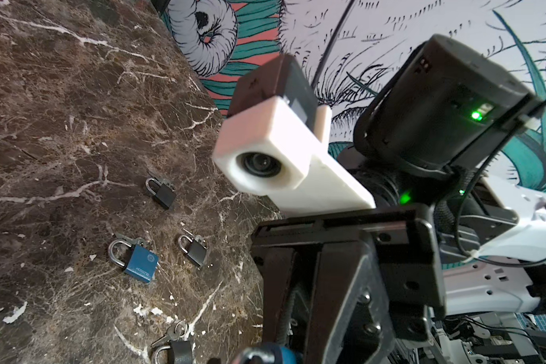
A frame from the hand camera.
Operator: If you spun the picture half a turn, which of the smaller blue padlock at (142, 264) or the dark padlock at (163, 195) would sit higher in the frame?
Robot: the smaller blue padlock
Operator: Which side of the photo is the dark padlock at (163, 195) not on, right or left?
Robot: right
